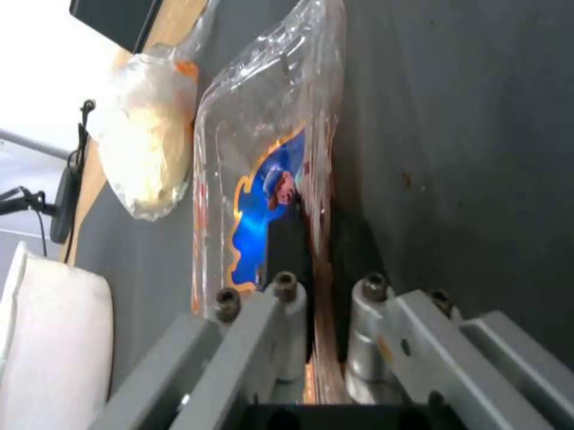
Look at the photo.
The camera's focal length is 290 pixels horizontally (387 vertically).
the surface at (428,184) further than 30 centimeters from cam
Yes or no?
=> no
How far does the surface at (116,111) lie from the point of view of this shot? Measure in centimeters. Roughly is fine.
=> That's 24 centimeters.
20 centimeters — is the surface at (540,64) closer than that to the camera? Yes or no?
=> yes
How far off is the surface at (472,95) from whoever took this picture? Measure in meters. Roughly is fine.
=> 0.11 meters.
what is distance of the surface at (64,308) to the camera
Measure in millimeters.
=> It's about 295 millimeters away.
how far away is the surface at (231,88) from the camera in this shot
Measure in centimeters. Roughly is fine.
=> It's roughly 17 centimeters from the lens.
